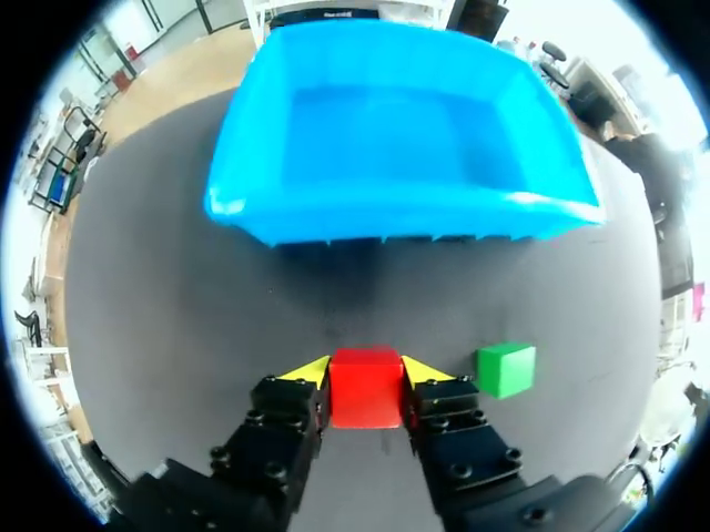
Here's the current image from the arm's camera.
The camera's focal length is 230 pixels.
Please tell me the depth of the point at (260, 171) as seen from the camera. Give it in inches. 4
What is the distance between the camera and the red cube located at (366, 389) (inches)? 3
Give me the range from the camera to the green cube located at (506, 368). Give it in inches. 4
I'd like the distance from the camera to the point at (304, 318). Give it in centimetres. 14
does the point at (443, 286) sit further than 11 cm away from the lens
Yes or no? yes
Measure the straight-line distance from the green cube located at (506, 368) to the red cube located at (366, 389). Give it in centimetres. 9
